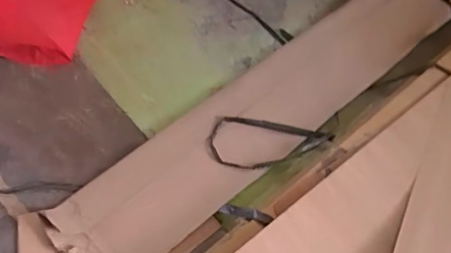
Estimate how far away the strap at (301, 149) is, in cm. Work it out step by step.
Opposite edges: (213, 124), (332, 141)
Physical span ≈ 29.7 cm
Span in pixels = √((332 - 213)² + (141 - 124)²) = 120 px
Focal length ≈ 430 px
Distance = focal length · physical span / span in pixels = 430 · 29.7 / 120 = 106.4 cm
